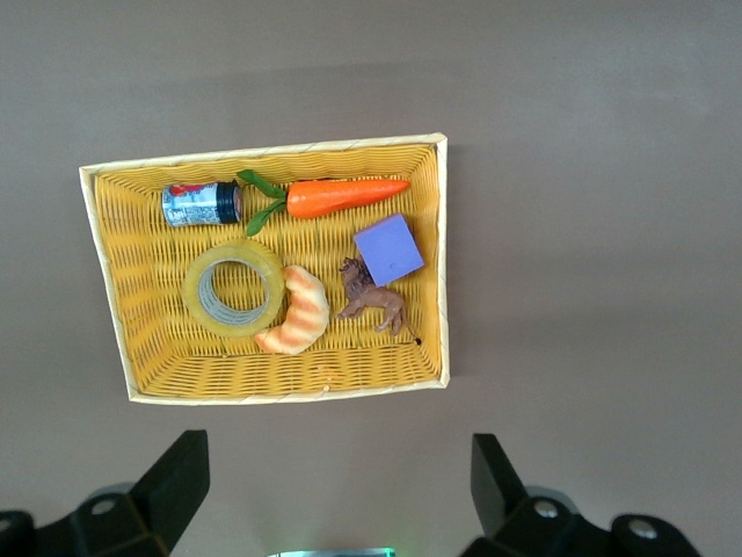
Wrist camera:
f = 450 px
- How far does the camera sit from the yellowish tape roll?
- It's roughly 0.536 metres from the lens.
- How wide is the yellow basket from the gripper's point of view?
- The yellow basket: about 0.383 metres.
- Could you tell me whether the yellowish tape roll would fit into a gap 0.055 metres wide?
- Nope
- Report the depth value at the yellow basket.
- The yellow basket sits about 0.583 metres away.
